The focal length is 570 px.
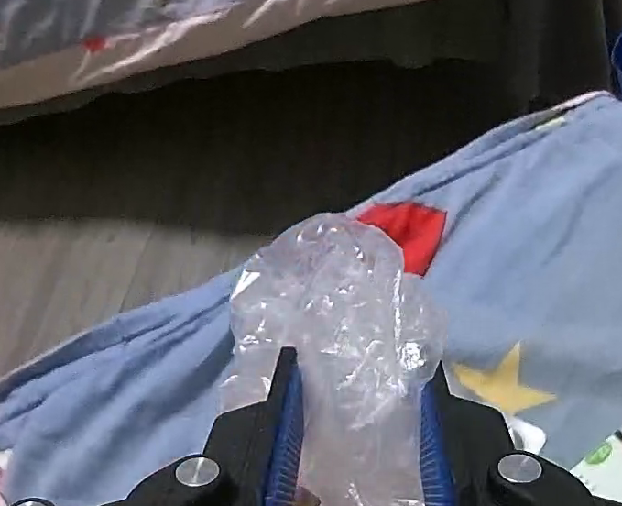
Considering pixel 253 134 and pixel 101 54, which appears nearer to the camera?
pixel 101 54

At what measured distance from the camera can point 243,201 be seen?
2.307 feet

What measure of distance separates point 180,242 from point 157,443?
437mm

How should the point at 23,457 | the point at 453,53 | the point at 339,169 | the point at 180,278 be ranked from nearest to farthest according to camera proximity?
the point at 23,457 → the point at 453,53 → the point at 180,278 → the point at 339,169

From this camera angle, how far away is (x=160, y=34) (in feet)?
1.776

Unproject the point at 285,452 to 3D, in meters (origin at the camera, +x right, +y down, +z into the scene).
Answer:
(-0.005, 0.034, 0.091)

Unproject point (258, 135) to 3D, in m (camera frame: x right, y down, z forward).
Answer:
(-0.074, -0.164, 0.775)

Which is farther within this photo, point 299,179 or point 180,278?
point 299,179

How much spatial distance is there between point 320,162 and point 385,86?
0.551 feet

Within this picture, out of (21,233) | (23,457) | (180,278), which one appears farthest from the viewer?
(21,233)

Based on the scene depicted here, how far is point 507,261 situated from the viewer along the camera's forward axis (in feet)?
0.956

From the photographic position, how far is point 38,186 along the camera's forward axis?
32.38 inches

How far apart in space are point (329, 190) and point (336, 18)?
0.709 feet

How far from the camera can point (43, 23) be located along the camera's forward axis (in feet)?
1.893

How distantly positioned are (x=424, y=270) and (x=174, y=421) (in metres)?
0.154

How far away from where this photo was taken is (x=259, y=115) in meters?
0.800

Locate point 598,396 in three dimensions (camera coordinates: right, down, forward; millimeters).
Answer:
(134, 69, 235)

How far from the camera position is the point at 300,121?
0.772 m

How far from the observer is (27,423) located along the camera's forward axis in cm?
27.5

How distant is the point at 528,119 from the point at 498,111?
1.272 ft

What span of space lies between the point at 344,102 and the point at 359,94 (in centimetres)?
2.5

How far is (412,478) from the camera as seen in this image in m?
0.118
